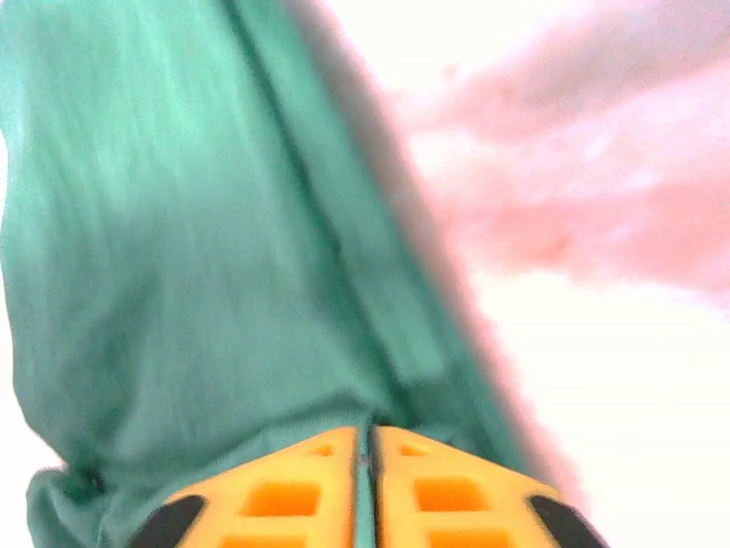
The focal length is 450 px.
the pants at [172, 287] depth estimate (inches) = 8.5
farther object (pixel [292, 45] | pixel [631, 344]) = pixel [292, 45]
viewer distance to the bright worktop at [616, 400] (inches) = 5.2
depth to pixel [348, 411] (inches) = 6.9
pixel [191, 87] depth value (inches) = 8.0
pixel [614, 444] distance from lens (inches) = 5.2
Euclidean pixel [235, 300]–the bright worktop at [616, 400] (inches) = 5.9
